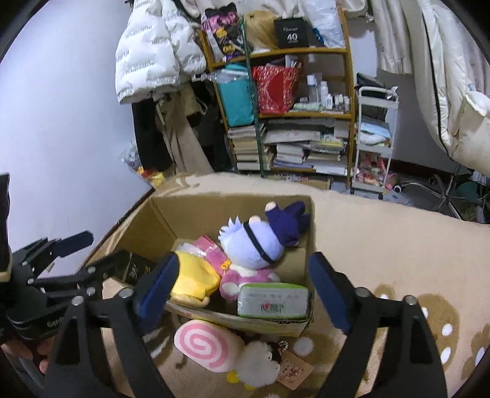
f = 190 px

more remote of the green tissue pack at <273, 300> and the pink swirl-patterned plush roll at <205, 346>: the pink swirl-patterned plush roll
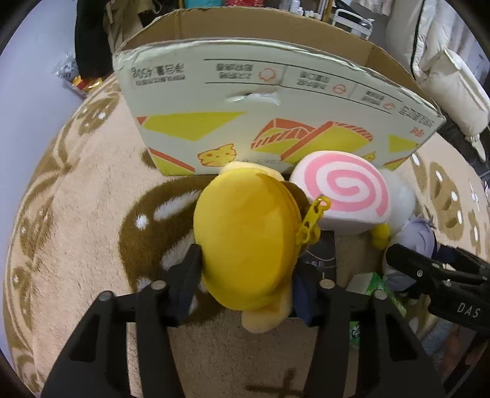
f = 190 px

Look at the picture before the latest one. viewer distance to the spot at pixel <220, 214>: 26.5 cm
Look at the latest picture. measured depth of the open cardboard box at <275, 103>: 8.9 cm
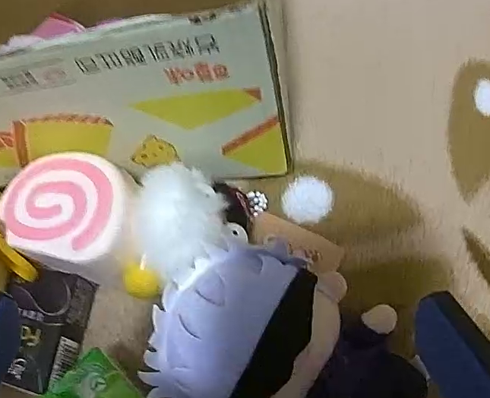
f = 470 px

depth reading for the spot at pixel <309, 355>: 16.4 cm
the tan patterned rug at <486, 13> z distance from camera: 27.9 cm
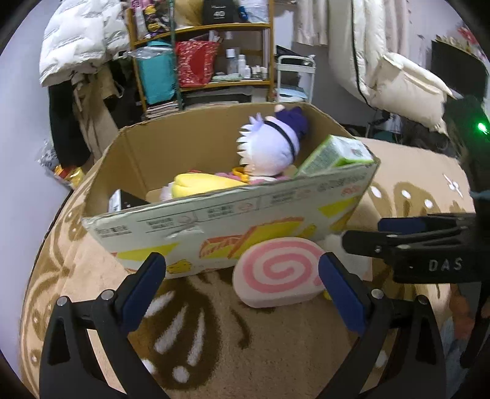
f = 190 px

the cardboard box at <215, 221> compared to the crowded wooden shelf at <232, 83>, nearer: the cardboard box
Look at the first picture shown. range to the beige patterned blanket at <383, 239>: 26.0 cm
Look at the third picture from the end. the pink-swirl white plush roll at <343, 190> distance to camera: 10.9 cm
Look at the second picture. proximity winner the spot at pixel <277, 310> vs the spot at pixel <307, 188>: the spot at pixel <277, 310>
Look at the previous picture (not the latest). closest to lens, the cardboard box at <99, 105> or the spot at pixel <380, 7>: the cardboard box at <99, 105>
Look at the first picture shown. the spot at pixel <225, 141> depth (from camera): 112.6 cm
